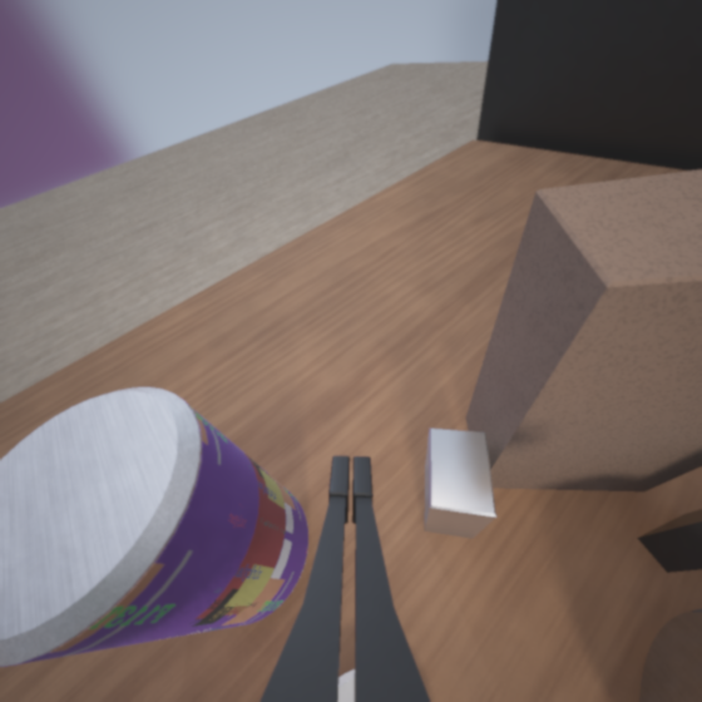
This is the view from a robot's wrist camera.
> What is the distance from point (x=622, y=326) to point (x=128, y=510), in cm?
12 cm
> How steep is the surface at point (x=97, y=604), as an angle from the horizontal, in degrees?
45 deg
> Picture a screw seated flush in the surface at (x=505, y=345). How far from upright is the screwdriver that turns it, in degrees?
90 deg
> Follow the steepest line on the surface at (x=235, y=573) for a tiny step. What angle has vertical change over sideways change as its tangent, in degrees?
90 deg
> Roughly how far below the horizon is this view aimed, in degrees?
50 deg
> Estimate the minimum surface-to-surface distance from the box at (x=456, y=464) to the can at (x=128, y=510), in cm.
6 cm
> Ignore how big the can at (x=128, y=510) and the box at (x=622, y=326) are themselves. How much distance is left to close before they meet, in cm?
10 cm
